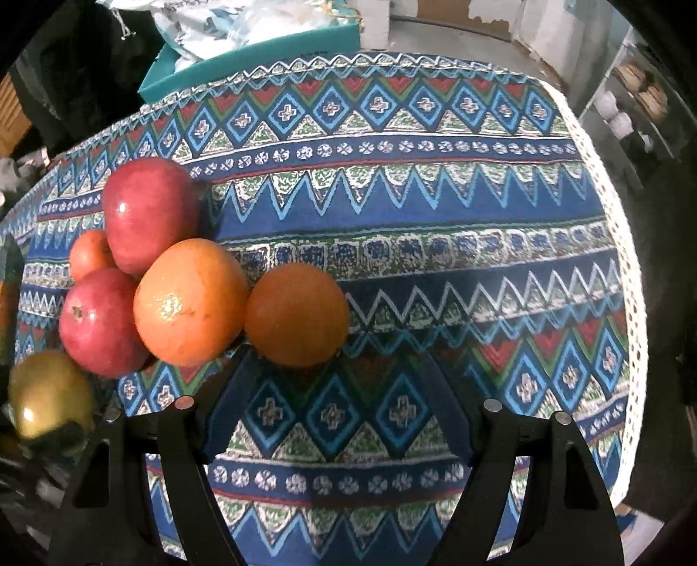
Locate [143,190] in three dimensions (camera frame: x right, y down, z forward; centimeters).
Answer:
(-9.8, -4.6, 10.5)

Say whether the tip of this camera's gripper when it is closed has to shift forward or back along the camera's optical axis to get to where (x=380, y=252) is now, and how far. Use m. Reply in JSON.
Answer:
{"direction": "forward", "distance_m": 0.020}

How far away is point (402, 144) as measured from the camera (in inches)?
6.46

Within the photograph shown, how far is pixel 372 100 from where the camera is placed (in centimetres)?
17.0

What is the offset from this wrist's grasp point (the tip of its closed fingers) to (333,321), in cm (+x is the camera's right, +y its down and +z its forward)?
(-0.3, -2.0, -1.9)

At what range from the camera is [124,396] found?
0.133 meters

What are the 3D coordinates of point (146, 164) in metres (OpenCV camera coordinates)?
(-0.105, -0.064, 0.110)

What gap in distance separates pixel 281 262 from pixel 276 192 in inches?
1.94

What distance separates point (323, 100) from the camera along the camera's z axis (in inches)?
6.80

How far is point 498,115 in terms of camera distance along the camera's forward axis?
0.155m

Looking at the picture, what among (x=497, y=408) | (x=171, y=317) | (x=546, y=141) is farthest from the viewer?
(x=546, y=141)

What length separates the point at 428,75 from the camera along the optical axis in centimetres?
16.4

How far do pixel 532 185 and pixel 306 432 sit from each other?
211 millimetres

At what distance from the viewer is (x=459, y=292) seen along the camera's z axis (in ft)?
0.444

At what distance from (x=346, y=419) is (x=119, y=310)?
0.132 meters

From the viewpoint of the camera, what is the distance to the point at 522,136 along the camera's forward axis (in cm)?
15.0

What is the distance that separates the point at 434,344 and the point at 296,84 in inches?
8.41

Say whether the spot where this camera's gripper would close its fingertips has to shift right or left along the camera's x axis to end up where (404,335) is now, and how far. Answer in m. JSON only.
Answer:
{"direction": "right", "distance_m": 0.034}

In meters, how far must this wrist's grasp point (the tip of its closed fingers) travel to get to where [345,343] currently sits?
0.011

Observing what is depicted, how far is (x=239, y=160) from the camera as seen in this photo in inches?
6.82

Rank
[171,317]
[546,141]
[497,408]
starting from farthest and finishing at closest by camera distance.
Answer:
[546,141] > [171,317] > [497,408]

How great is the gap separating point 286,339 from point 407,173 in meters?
0.126

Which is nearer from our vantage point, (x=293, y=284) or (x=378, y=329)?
(x=293, y=284)

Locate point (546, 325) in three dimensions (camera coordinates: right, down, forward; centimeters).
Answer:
(12.2, 2.5, 12.0)

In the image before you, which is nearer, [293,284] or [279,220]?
[293,284]

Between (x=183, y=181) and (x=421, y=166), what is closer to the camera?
(x=183, y=181)

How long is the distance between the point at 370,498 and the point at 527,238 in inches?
6.89
